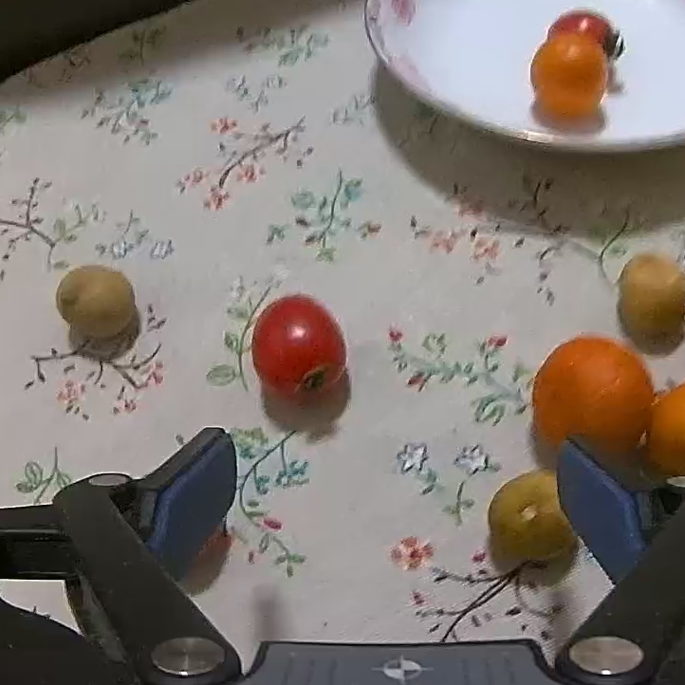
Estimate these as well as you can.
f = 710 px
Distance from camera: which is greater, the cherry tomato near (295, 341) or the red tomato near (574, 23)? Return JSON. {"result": "red tomato"}
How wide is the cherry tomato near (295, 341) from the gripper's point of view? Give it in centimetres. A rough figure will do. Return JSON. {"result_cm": 3}
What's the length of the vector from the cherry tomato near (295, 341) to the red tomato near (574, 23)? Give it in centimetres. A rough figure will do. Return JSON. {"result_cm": 18}
